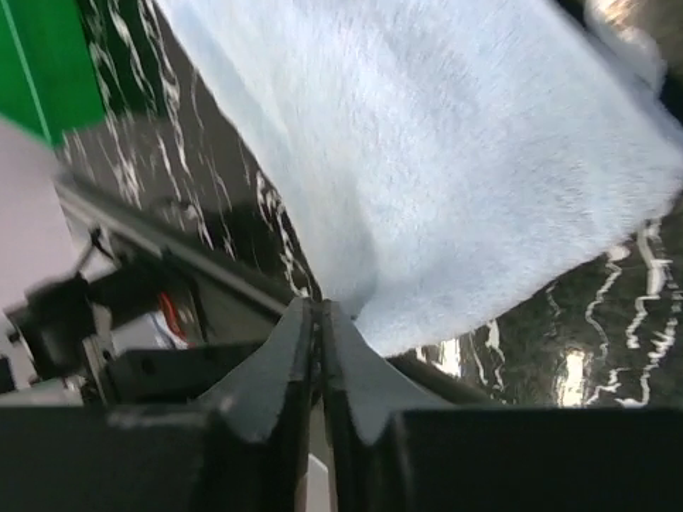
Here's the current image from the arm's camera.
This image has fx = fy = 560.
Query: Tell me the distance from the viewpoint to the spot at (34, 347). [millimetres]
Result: 483
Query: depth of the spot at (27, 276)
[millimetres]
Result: 805
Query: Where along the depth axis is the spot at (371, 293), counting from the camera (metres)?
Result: 0.296
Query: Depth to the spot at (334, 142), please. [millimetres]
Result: 266
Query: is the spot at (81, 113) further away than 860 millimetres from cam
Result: no
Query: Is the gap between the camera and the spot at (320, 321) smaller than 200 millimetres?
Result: yes
